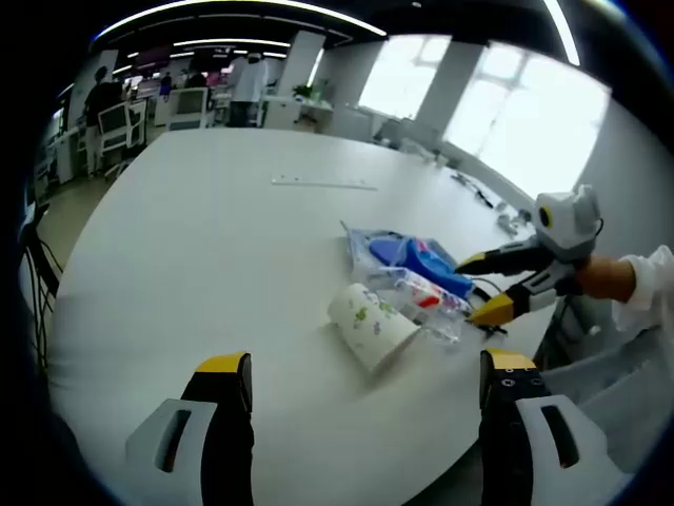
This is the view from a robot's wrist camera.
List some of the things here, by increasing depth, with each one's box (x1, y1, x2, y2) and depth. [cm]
1. clear plastic packet: [369, 268, 470, 346]; 25.6 cm
2. blue plastic object: [400, 239, 474, 299]; 33.2 cm
3. white office chair: [324, 105, 374, 142]; 185.1 cm
4. green potted plant: [293, 85, 313, 99]; 265.9 cm

